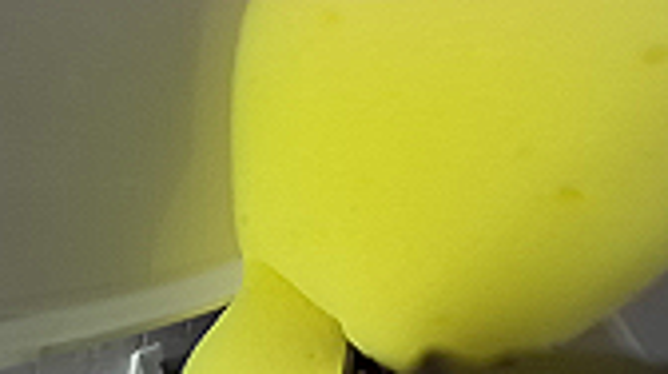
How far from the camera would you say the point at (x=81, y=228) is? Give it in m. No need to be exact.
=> 0.14
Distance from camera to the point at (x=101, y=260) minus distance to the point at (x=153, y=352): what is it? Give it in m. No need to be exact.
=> -0.51
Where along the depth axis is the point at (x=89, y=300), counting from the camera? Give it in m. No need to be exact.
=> 0.15
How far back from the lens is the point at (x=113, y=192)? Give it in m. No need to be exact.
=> 0.14
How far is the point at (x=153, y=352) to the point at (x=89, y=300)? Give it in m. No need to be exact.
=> 0.61
